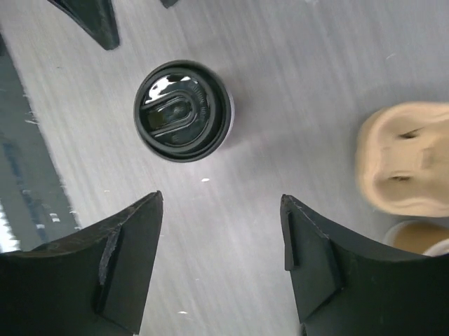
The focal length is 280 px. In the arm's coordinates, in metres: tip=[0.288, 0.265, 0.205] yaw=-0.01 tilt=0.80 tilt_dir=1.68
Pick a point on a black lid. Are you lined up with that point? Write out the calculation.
Black lid: at (183, 104)
Where the gripper would land if lowered vertically: (241, 170)
Offset right in the image ≈ -0.043 m
Offset up in the image ≈ 0.065 m
Image right, in the arm's axes = (cos(yaw), sin(yaw)) = (cos(-0.01), sin(-0.01)) = (1.000, -0.010)
Image up, in the arm's axes = (-sin(yaw), cos(yaw)) = (0.010, 1.000)
Move = offset right · image right + offset up · image up = -0.043 · (1.000, -0.010) + 0.065 · (0.010, 1.000) = (-0.042, 0.065) m
Target = tip + move = (0.288, 0.265) + (-0.042, 0.065) = (0.246, 0.330) m
Length of the move = √((-0.042)² + 0.065²) = 0.077 m
Lined up (within 0.02 m)? 0.077 ≥ 0.02, so no
